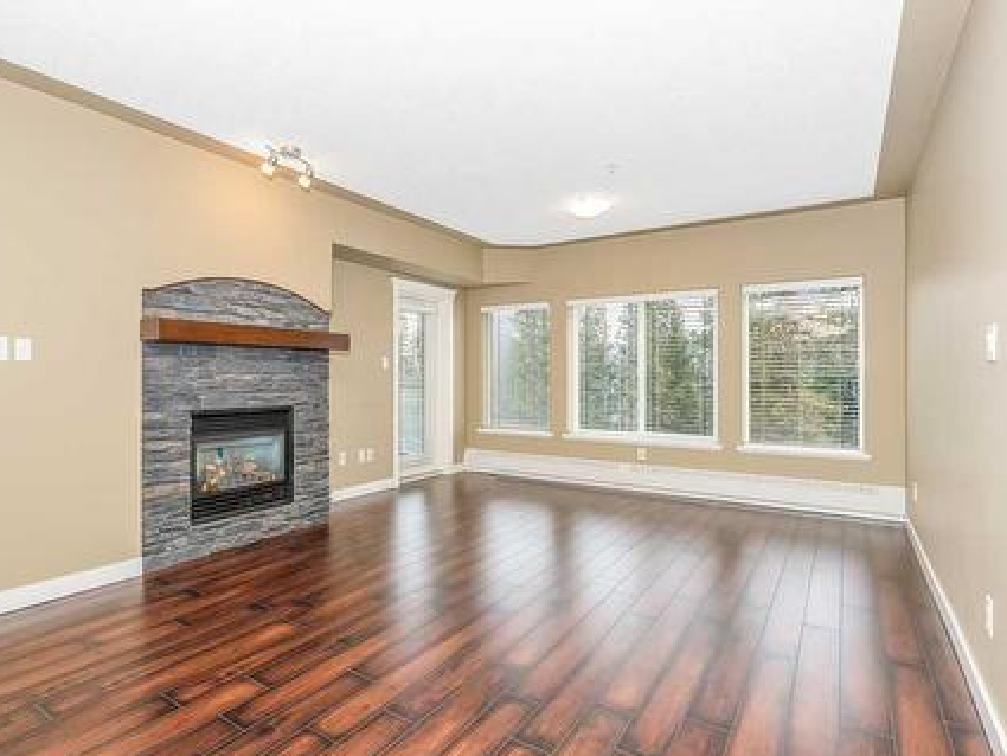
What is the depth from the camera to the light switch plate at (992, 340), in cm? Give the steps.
Edges: (991, 323), (991, 363)
Physical span across the line of sight ≈ 14.3 cm
Span in pixels = 363 − 323 = 40 px
Focal length ≈ 620 px
Depth = focal length × physical span / span in pixels = 620 × 14.3 / 40 = 221.7 cm
